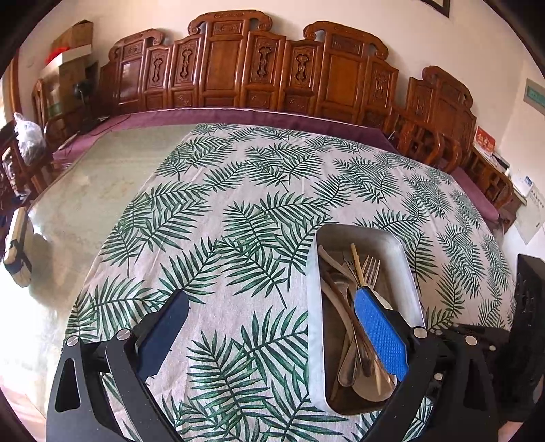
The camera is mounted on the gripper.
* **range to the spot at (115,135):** 51.7 centimeters
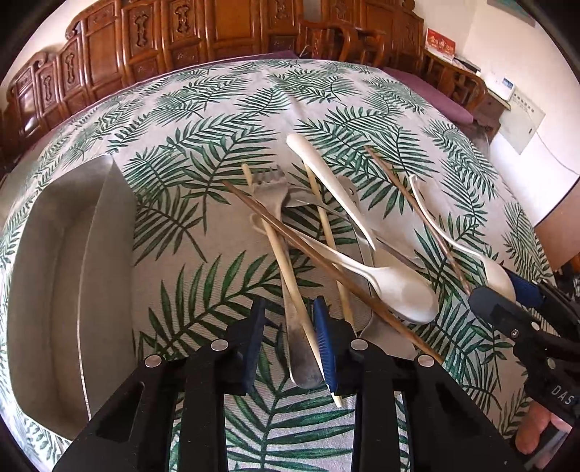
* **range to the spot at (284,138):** 21.9 centimeters
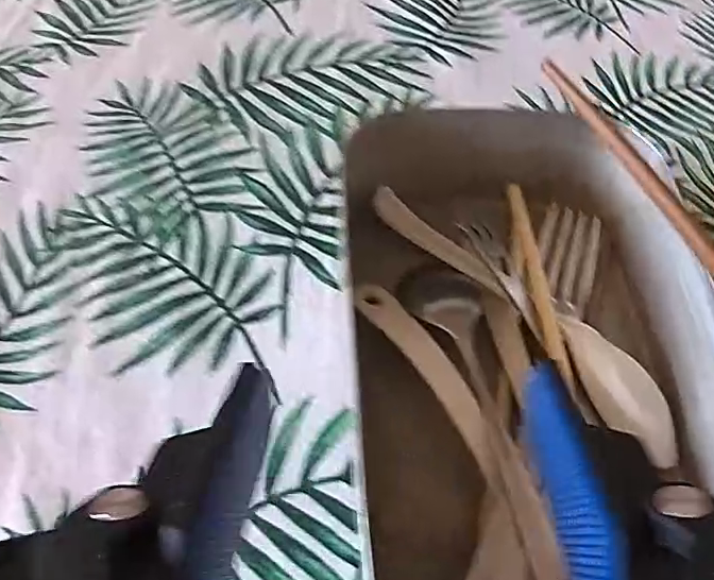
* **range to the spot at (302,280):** 25.1 centimeters
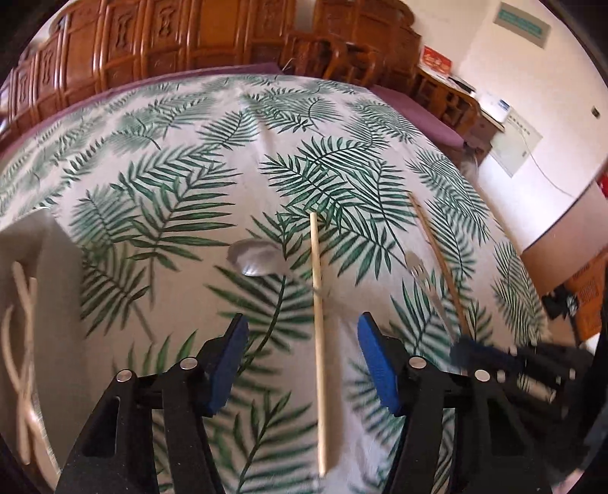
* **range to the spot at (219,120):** 25.7 centimeters
